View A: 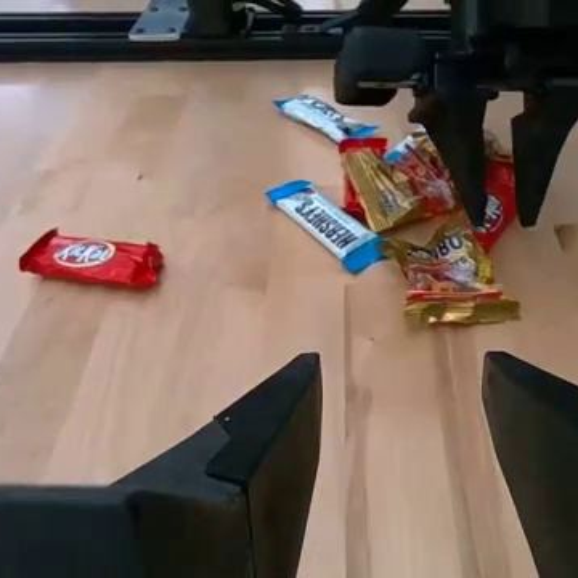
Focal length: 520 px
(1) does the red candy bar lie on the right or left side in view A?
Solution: left
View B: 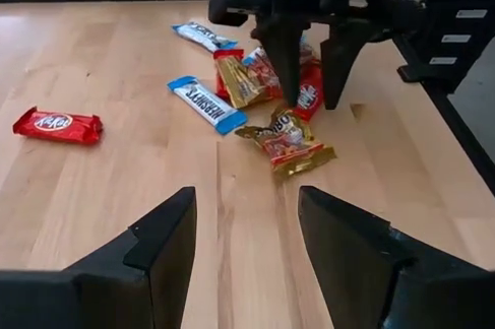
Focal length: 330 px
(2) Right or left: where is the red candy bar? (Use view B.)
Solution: left
